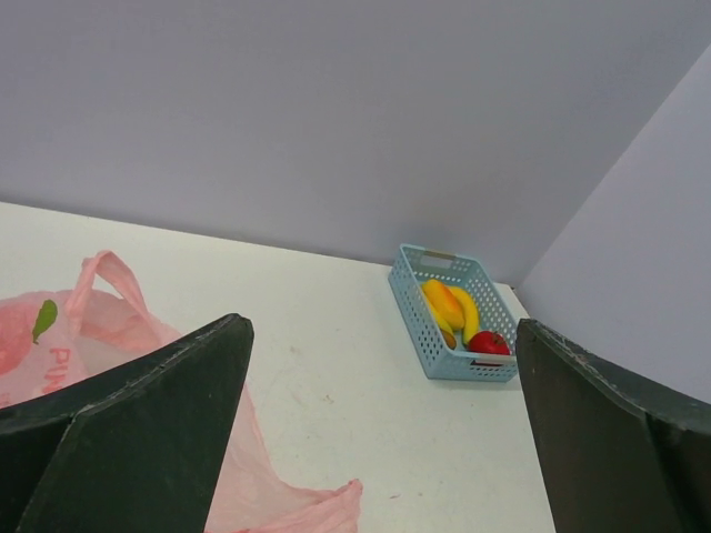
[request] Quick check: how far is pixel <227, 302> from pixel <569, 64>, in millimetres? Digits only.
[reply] 732
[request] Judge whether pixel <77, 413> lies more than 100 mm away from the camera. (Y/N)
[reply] N
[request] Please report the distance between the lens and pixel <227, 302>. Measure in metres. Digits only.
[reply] 0.793
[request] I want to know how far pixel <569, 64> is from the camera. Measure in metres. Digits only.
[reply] 0.843
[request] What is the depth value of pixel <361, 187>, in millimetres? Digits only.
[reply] 914
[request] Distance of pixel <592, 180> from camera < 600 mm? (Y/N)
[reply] N
